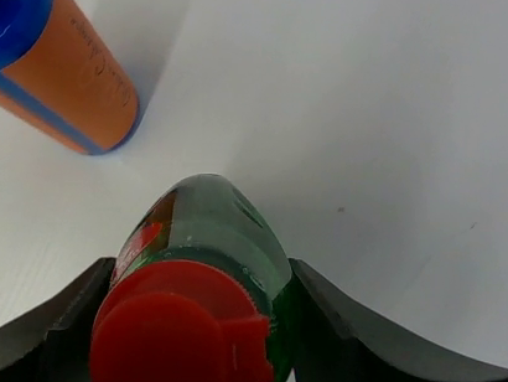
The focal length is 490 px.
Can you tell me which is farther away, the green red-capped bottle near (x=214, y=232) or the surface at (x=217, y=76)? surface at (x=217, y=76)
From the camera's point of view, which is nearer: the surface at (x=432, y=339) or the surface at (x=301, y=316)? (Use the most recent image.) surface at (x=301, y=316)
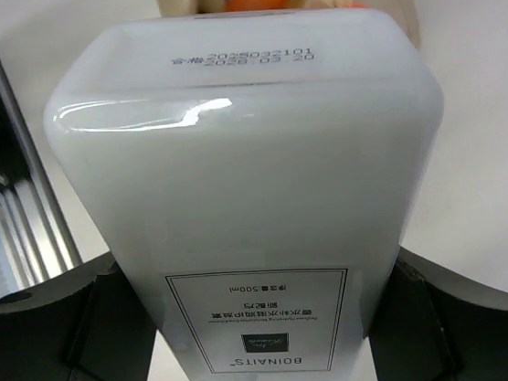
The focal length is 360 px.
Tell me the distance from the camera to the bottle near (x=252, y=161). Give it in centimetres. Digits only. 6.2
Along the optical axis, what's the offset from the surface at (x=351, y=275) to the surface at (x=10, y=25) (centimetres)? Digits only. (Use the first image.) -11.8
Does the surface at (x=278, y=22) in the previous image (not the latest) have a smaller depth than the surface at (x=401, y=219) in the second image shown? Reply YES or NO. NO.
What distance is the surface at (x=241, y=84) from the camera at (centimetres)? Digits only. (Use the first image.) 29.2
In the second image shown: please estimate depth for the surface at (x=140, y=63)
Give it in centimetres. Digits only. 6.9
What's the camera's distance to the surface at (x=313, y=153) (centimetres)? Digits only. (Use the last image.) 6.1
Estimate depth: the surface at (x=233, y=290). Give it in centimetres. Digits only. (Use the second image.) 9.0
